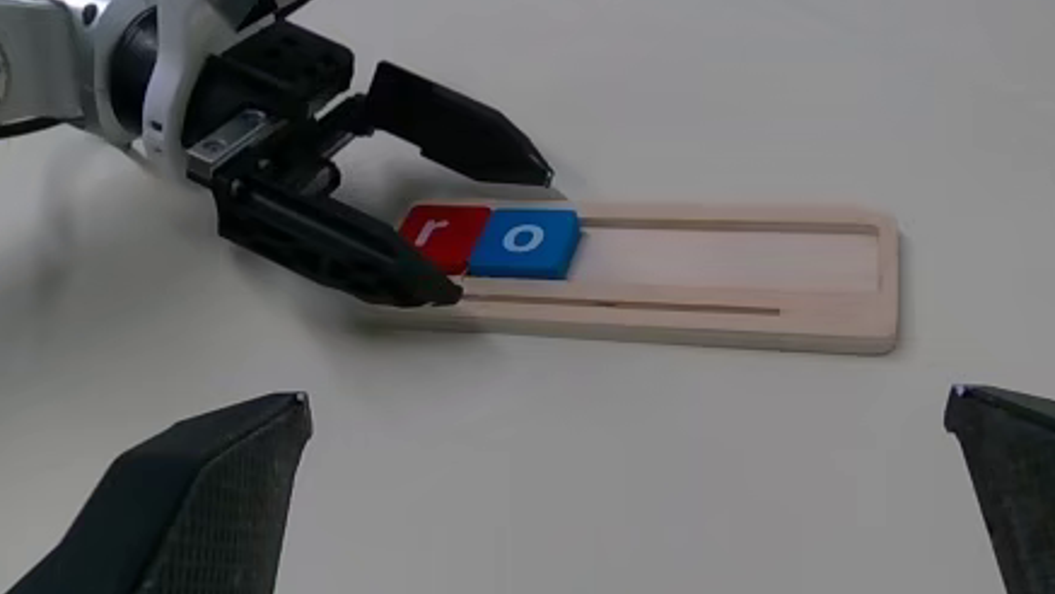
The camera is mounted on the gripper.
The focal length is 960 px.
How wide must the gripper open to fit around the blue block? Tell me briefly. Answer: I'd estimate 3.2cm.
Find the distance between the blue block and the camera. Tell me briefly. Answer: I'd estimate 30.3cm.
